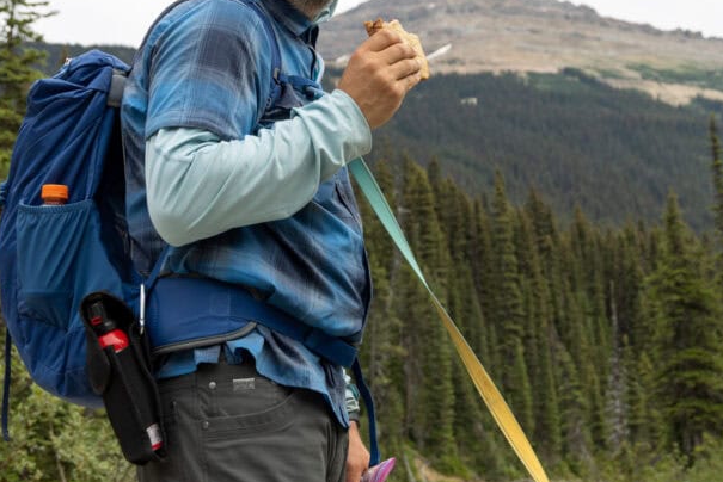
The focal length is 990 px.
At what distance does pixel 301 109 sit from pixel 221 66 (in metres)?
0.18

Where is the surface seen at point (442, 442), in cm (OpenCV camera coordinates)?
(556, 1381, 6967)

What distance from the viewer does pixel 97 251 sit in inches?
80.7

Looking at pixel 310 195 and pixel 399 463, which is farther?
pixel 399 463

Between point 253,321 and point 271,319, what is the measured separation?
0.05 metres

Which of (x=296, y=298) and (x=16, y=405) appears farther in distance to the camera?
(x=16, y=405)

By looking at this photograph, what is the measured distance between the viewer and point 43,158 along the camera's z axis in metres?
2.12

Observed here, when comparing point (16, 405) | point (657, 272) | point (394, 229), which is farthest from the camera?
point (657, 272)

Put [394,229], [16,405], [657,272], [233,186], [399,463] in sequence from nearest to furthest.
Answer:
[233,186], [394,229], [16,405], [657,272], [399,463]

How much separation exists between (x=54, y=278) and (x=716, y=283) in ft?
165

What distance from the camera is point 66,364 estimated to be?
83.1 inches

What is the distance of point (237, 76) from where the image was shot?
1987mm

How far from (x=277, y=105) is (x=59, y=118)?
0.47 m

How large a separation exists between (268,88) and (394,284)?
75.7 metres

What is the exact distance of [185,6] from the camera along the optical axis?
6.93ft

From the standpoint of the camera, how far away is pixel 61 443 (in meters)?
7.51

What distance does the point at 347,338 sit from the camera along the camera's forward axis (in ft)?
7.00

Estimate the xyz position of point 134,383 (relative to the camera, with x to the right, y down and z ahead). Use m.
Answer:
(-0.43, 0.27, 1.89)

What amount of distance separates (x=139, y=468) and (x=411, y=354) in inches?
2920

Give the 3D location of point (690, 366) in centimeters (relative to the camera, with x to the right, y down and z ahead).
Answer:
(1453, 554, 4490)

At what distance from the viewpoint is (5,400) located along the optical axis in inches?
97.9

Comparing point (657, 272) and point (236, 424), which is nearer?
point (236, 424)

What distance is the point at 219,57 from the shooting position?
197cm
